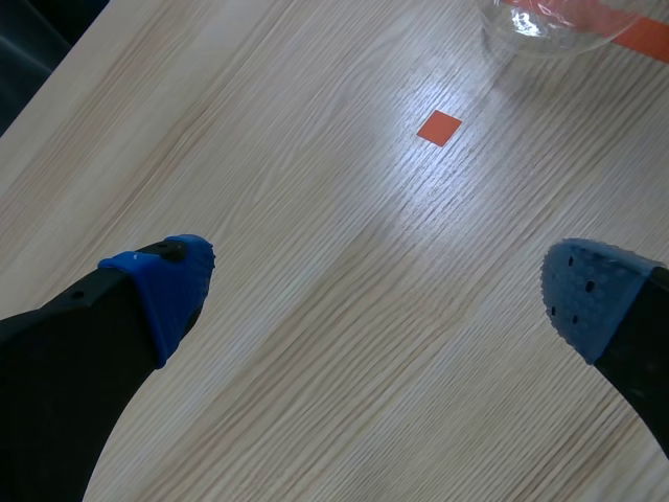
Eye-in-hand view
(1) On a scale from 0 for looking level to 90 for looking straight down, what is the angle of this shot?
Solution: Around 63°.
